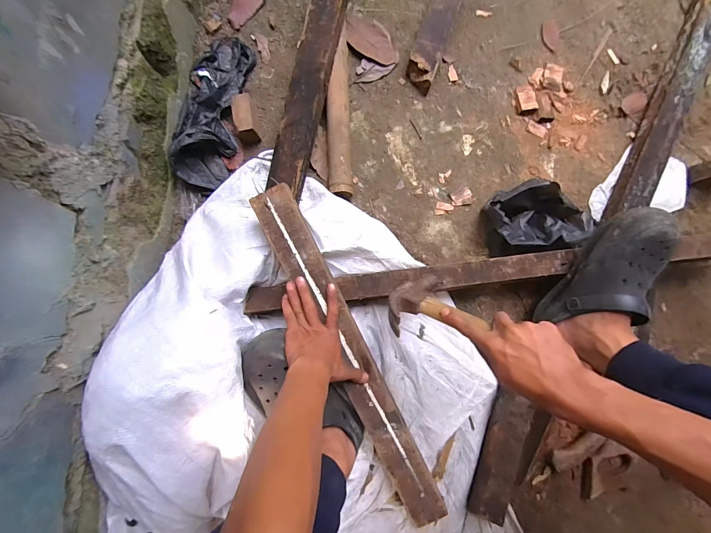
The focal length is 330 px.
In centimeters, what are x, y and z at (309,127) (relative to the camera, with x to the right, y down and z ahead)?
(-8.2, -24.6, 58.0)

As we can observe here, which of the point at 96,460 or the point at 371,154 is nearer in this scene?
the point at 96,460

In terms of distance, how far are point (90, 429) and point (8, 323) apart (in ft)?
0.525

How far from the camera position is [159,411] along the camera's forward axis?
0.427m

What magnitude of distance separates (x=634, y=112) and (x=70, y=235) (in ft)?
3.494

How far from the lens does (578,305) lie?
537 mm

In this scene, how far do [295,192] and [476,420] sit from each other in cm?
53.5

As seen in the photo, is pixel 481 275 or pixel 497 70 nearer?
pixel 481 275

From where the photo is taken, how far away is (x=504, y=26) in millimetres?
715

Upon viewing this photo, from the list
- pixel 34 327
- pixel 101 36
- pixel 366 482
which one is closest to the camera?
pixel 34 327

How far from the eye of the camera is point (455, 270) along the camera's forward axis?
1.869 feet

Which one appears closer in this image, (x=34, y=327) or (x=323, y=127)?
(x=34, y=327)

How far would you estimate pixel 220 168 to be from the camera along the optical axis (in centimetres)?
63.5

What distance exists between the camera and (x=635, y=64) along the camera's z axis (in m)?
0.720

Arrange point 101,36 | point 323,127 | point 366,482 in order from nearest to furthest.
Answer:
point 101,36 < point 366,482 < point 323,127

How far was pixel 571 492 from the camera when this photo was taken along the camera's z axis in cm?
65.4

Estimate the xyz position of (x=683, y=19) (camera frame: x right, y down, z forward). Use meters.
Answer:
(0.713, -0.536, 0.713)

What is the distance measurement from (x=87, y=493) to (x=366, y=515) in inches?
17.25

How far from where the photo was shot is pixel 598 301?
0.521m

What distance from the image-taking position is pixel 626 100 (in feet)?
2.334

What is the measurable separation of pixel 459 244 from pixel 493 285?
10.8cm

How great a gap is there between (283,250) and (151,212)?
0.861 feet

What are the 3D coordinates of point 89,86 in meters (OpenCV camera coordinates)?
(-0.377, -0.255, 0.465)
